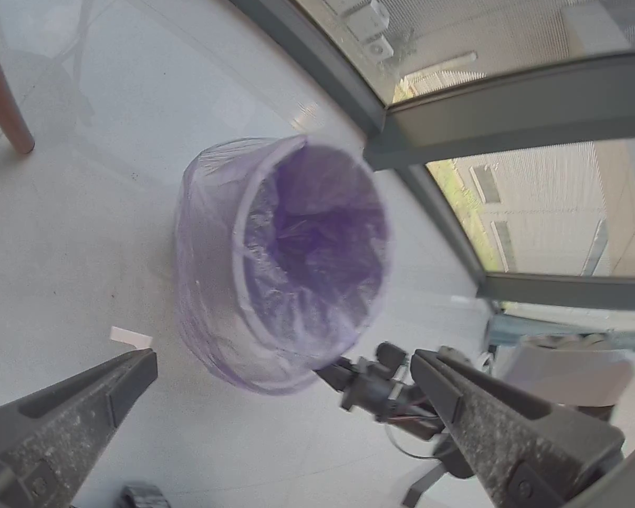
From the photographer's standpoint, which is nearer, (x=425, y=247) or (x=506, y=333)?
(x=425, y=247)

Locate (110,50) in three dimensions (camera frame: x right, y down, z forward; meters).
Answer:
(-0.293, -0.293, 0.255)

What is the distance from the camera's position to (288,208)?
305 millimetres

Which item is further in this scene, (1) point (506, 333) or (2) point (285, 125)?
(1) point (506, 333)

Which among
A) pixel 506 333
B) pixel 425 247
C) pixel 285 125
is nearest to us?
pixel 285 125

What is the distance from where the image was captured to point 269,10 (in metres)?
0.393

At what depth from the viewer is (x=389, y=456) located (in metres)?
1.035

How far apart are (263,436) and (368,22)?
897 millimetres

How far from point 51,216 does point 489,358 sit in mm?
2881

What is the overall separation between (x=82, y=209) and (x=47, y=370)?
228 millimetres

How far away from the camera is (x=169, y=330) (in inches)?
14.70

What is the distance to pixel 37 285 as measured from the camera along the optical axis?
0.234 m

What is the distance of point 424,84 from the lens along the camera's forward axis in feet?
1.856

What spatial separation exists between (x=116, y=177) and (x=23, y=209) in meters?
0.133

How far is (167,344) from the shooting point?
0.372 meters

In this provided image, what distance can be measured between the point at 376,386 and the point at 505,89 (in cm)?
60.6

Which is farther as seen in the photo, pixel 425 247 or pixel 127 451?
pixel 425 247

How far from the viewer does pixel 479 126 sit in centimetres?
48.4

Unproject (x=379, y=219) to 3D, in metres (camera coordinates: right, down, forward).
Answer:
(0.078, -0.042, 0.337)

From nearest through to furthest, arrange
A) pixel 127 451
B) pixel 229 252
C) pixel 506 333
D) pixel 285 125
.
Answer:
1. pixel 229 252
2. pixel 127 451
3. pixel 285 125
4. pixel 506 333

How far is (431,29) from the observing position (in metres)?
0.425

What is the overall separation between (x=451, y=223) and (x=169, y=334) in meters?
1.076

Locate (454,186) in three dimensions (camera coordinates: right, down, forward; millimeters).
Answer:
(495, -230, 923)
